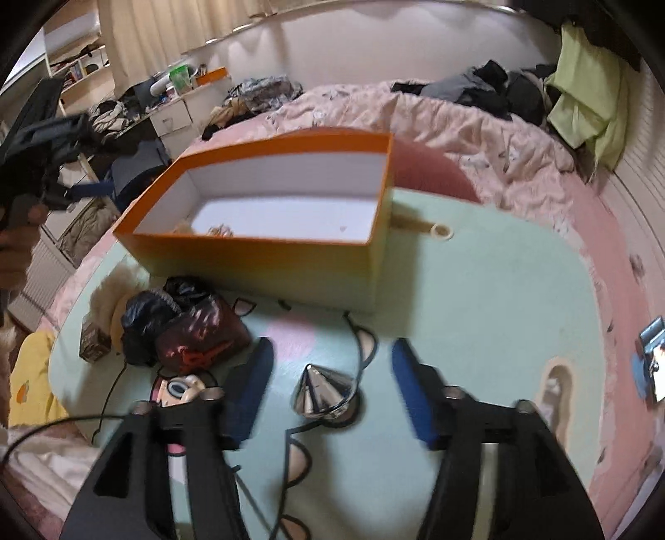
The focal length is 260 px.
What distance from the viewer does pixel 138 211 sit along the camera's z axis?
0.627ft

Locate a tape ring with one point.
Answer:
(442, 231)

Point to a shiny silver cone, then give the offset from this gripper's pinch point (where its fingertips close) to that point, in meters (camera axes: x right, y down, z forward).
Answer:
[322, 391], offset (-0.007, 0.011, -0.017)

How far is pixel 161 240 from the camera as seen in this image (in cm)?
14.5

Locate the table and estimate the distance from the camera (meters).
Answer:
(478, 299), 0.155 meters

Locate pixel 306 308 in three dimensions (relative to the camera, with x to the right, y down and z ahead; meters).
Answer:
(-0.020, 0.015, 0.174)

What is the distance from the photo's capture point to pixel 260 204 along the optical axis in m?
0.25

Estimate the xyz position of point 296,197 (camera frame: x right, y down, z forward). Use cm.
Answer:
(-3.8, -8.7, 24.2)

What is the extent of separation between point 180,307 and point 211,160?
0.562ft

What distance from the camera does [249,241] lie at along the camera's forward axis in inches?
4.80

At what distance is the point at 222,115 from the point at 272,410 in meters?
1.54

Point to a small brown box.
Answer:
(94, 343)

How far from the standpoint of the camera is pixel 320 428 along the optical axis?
0.12 m

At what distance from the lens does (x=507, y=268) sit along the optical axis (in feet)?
0.54

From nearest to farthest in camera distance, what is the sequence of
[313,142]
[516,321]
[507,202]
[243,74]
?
[516,321]
[313,142]
[507,202]
[243,74]

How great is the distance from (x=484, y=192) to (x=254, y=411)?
0.47 meters

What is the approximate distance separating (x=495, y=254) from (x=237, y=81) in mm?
1767

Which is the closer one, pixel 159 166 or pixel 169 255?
pixel 169 255

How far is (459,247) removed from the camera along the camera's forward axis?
185 mm

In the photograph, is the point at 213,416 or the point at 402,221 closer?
the point at 213,416

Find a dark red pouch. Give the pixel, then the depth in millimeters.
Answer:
(204, 332), 135 millimeters

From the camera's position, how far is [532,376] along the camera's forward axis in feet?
0.37
